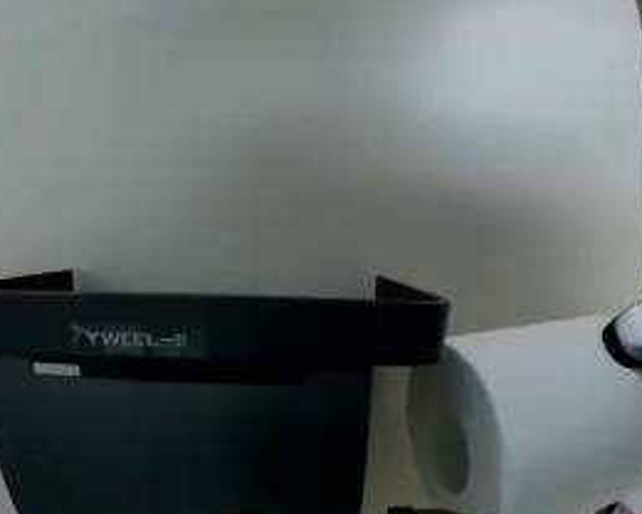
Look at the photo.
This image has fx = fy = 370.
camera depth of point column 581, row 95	0.232 m
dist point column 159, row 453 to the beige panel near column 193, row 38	0.221 m
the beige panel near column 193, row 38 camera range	0.208 m
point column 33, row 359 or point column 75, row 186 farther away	point column 75, row 186
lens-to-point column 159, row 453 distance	0.096 m
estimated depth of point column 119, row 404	0.095 m
